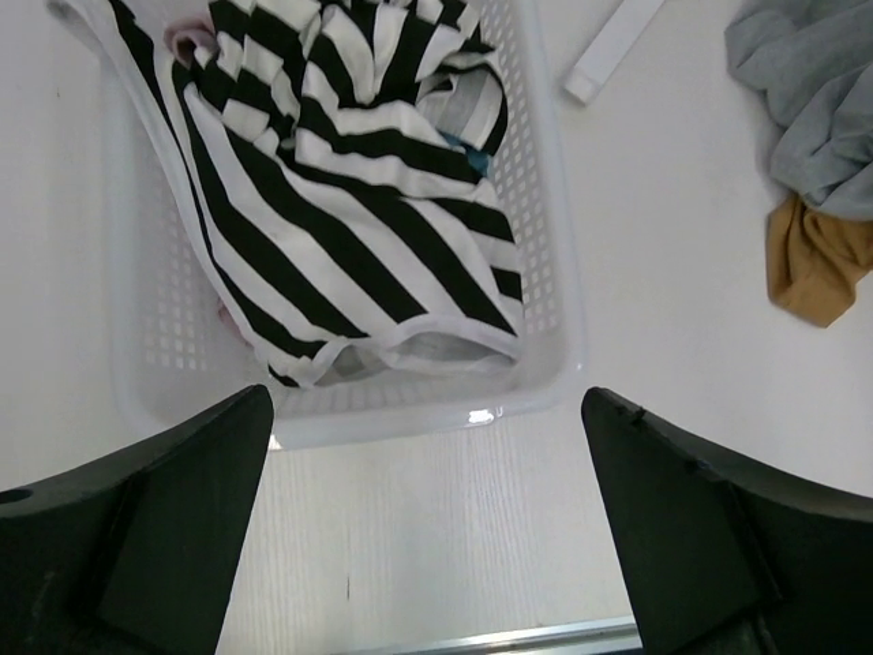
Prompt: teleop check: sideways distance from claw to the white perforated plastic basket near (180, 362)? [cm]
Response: Left 16.2 cm

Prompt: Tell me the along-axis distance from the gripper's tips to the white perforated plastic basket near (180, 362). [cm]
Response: 11.9 cm

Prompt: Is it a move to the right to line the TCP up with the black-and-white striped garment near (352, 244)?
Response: No

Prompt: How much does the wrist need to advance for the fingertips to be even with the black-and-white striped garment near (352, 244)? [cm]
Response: 15.6 cm

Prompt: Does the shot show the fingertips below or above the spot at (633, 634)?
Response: Above

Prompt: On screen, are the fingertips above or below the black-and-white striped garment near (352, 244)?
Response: Below

